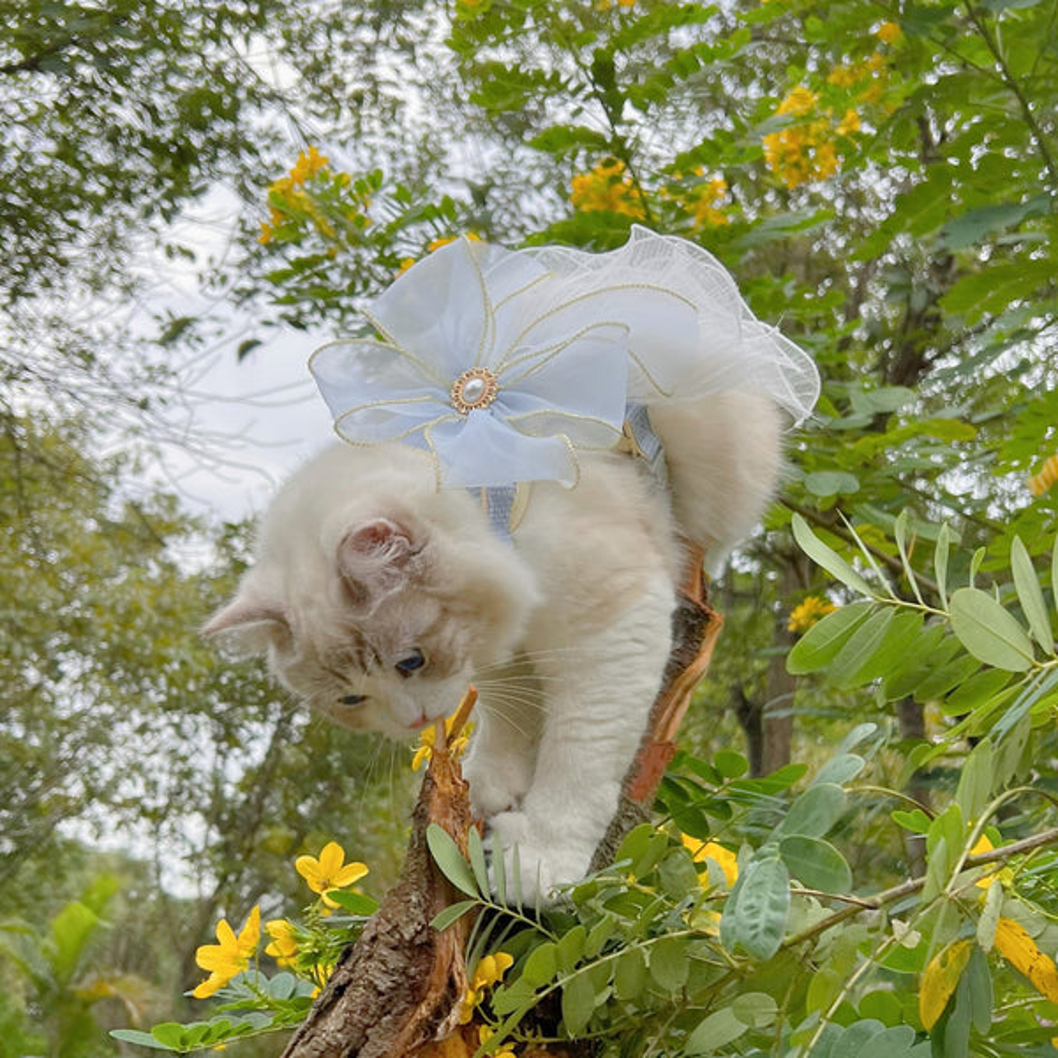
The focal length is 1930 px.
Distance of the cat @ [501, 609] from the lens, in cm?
82.8 cm.

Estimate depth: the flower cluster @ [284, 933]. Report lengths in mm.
731 mm.

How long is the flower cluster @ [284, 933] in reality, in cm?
8.1 cm.

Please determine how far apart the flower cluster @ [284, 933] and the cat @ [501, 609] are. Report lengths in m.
0.174 m.

